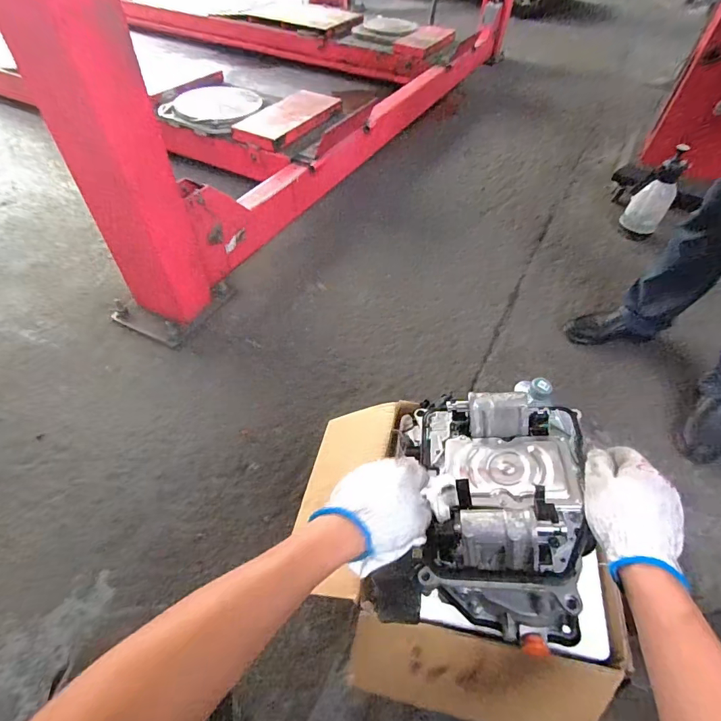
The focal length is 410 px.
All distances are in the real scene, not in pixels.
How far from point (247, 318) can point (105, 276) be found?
21.15 inches

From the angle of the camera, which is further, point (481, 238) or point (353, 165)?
point (353, 165)

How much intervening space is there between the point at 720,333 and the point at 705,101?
41.80 inches

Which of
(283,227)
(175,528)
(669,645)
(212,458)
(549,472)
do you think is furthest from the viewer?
(283,227)

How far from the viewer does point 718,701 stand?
10.77 inches

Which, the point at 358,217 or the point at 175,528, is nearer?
the point at 175,528

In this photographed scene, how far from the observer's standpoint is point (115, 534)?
822 millimetres

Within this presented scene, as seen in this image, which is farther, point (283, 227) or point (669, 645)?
point (283, 227)

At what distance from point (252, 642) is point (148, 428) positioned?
808mm

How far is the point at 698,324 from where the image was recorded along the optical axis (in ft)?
3.39

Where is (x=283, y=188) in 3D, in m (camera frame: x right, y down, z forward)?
(-0.263, -0.592, 1.423)

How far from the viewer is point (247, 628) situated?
0.962 feet

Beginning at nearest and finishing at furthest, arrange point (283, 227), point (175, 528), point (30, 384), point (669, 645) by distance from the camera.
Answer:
point (669, 645), point (175, 528), point (30, 384), point (283, 227)

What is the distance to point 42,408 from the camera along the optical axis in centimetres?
104.5

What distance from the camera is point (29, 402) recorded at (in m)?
1.04

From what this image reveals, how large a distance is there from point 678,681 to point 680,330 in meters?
1.02

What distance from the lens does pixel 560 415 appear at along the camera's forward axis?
50.0 centimetres

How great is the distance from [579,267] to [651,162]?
69.2cm

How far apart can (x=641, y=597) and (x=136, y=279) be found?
1.18m

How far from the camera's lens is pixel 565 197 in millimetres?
1718

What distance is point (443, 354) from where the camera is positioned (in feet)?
3.85

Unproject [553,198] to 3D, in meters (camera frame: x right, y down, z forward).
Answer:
(0.804, -0.675, 1.724)

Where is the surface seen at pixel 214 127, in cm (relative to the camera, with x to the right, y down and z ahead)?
(-55.1, -87.6, 156.3)
